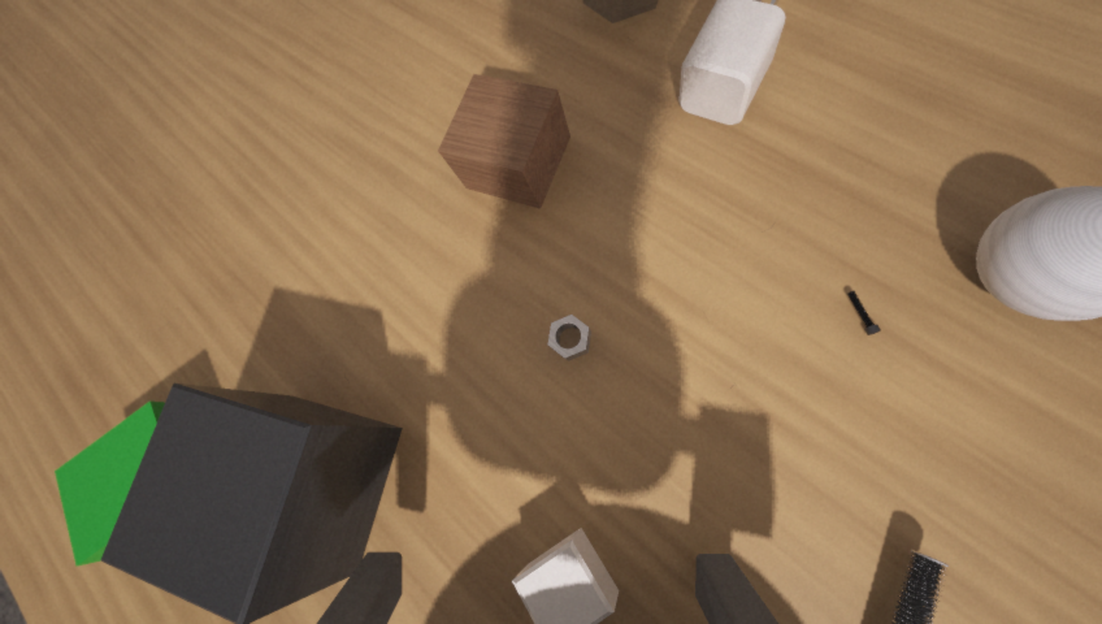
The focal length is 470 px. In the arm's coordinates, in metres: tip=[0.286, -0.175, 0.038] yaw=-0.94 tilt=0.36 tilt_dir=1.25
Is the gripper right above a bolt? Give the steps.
Bolt: at (863, 313)
Spot straight below the gripper: (558, 560)
Gap right in the image ≈ 0.117 m
Gap up in the image ≈ 0.092 m
Image right, in the arm's axes = (cos(yaw), sin(yaw)) = (cos(-0.94), sin(-0.94)) = (0.590, -0.808)
Image up, in the arm's axes = (-sin(yaw), cos(yaw)) = (0.808, 0.590)
Move = gap right × image right + gap up × image up = 0.117 × (0.590, -0.808) + 0.092 × (0.808, 0.590) = (0.143, -0.040) m
Goal = tip + move = (0.286, -0.175) + (0.143, -0.040) = (0.429, -0.215) m
Distance to move = √(0.143² + (-0.040)²) = 0.148 m
Lined up (within 0.02 m)? 0.148 ≥ 0.02, so no
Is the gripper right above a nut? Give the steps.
Nut: at (558, 332)
Spot straight below the gripper: (558, 560)
Gap right in the image ≈ 0.000 m
Gap up in the image ≈ 0.089 m
Image right, in the arm's axes = (cos(yaw), sin(yaw)) = (cos(-0.94), sin(-0.94)) = (0.590, -0.808)
Image up, in the arm's axes = (-sin(yaw), cos(yaw)) = (0.808, 0.590)
Move = gap right × image right + gap up × image up = 0.000 × (0.590, -0.808) + 0.089 × (0.808, 0.590) = (0.072, 0.053) m
Goal = tip + move = (0.286, -0.175) + (0.072, 0.053) = (0.358, -0.122) m
Distance to move = √(0.072² + 0.053²) = 0.089 m
Lined up (within 0.02 m)? 0.089 ≥ 0.02, so no
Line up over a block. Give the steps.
Block: at (507, 139)
Spot straight below the gripper: (558, 560)
Gap right in the image ≈ -0.017 m
Gap up in the image ≈ 0.166 m
Image right, in the arm's axes = (cos(yaw), sin(yaw)) = (cos(-0.94), sin(-0.94)) = (0.590, -0.808)
Image up, in the arm's axes = (-sin(yaw), cos(yaw)) = (0.808, 0.590)
Move = gap right × image right + gap up × image up = -0.017 × (0.590, -0.808) + 0.166 × (0.808, 0.590) = (0.124, 0.112) m
Goal = tip + move = (0.286, -0.175) + (0.124, 0.112) = (0.410, -0.063) m
Distance to move = √(0.124² + 0.112²) = 0.167 m
Lined up before the move (within 0.02 m)? 0.167 ≥ 0.02, so no
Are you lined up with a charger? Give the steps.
Charger: at (730, 59)
Spot straight below the gripper: (558, 560)
Gap right in the image ≈ 0.074 m
Gap up in the image ≈ 0.190 m
Image right, in the arm's axes = (cos(yaw), sin(yaw)) = (cos(-0.94), sin(-0.94)) = (0.590, -0.808)
Image up, in the arm's axes = (-sin(yaw), cos(yaw)) = (0.808, 0.590)
Move = gap right × image right + gap up × image up = 0.074 × (0.590, -0.808) + 0.190 × (0.808, 0.590) = (0.197, 0.052) m
Goal = tip + move = (0.286, -0.175) + (0.197, 0.052) = (0.483, -0.123) m
Distance to move = √(0.197² + 0.052²) = 0.204 m
Lined up (within 0.02 m)? 0.204 ≥ 0.02, so no
